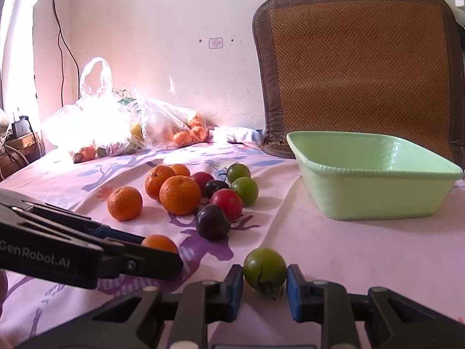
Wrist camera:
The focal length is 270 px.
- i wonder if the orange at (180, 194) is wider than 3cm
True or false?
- True.
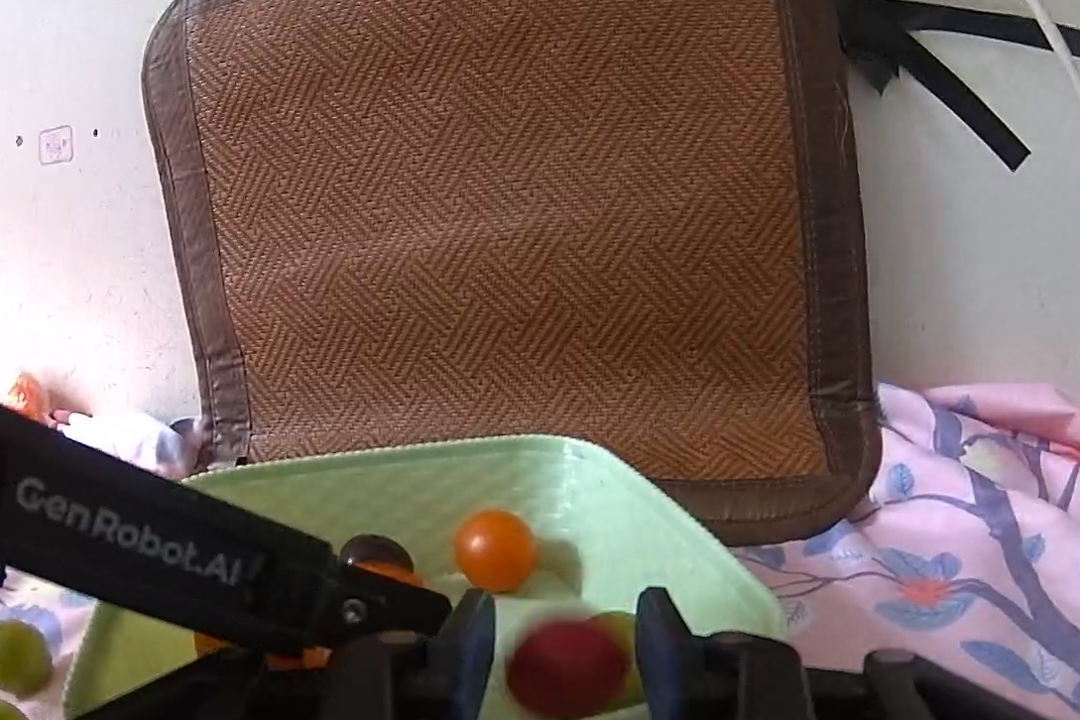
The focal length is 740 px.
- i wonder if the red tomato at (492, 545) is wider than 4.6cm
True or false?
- False.
